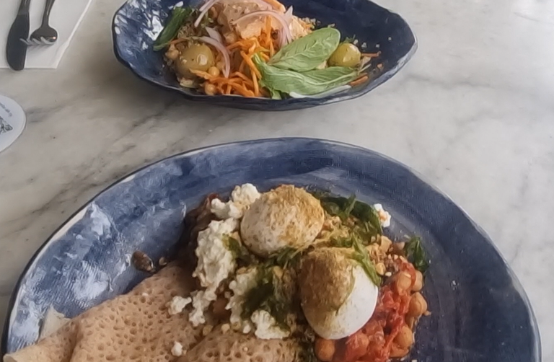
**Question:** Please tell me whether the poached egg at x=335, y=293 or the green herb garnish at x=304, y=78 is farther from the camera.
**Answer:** The green herb garnish

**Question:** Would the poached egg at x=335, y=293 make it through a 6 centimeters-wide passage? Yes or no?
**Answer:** Yes

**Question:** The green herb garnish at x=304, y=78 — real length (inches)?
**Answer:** 2.7 inches

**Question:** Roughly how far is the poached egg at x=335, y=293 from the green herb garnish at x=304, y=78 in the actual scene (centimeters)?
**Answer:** 21.9 centimeters

